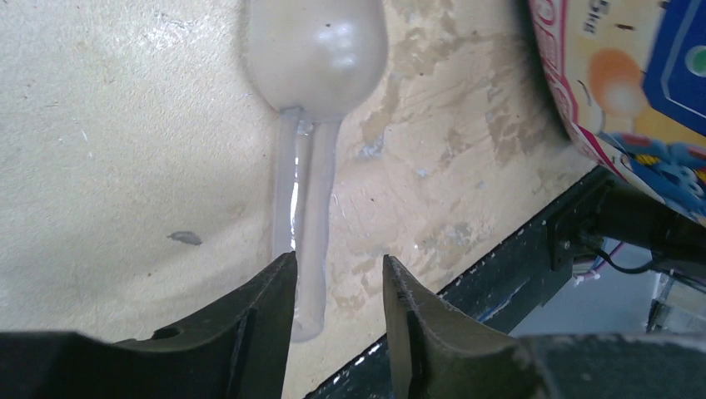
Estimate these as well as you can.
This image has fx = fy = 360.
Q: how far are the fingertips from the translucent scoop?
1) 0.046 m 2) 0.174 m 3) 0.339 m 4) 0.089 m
4)
